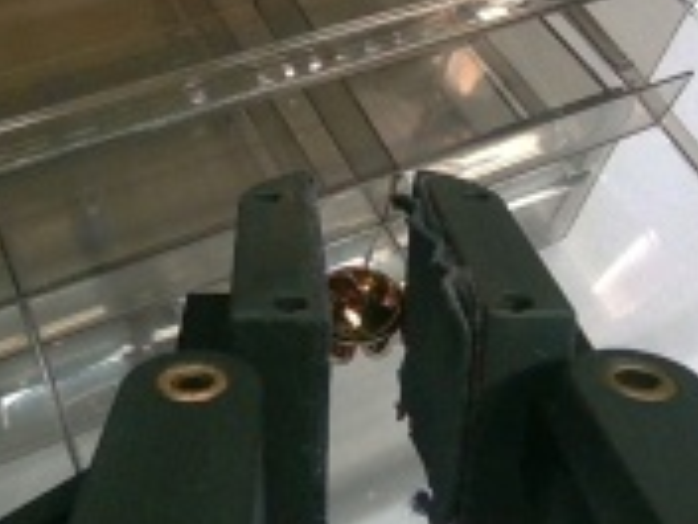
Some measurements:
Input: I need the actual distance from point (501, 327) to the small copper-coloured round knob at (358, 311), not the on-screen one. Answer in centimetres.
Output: 3.2 cm
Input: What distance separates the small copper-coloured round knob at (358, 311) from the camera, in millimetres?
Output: 108 mm
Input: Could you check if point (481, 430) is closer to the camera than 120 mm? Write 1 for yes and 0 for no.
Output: 1
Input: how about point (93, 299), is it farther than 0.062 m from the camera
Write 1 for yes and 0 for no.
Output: 1
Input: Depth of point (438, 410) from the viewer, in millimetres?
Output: 89 mm
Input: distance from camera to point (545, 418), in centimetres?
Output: 7.9 cm
